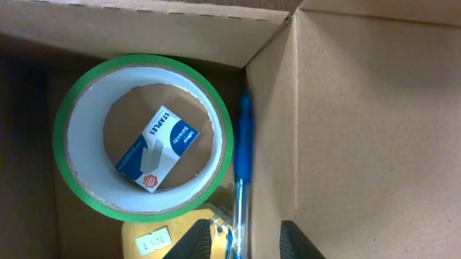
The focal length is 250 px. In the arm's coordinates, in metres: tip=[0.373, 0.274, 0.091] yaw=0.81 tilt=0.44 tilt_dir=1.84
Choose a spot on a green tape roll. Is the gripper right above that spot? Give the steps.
Green tape roll: pixel (126, 64)
Where the gripper would land: (245, 230)
Gap right in the picture: about -0.051 m
Gap up in the picture: about 0.071 m
Picture right, in the arm's axes = (cos(yaw), sin(yaw)) = (cos(0.81), sin(0.81)) = (0.689, 0.724)
Picture up, in the arm's axes = (-sin(yaw), cos(yaw)) = (-0.724, 0.689)
Move = gap right * picture right + gap up * picture up = -0.051 * (0.689, 0.724) + 0.071 * (-0.724, 0.689) = (-0.087, 0.012) m
Goal = tip + move = (0.373, 0.274) + (-0.087, 0.012) = (0.286, 0.286) m
Length of the move = sqrt((-0.087)^2 + 0.012^2) = 0.088 m
Lined up (within 0.02 m)? 0.088 >= 0.02, so no
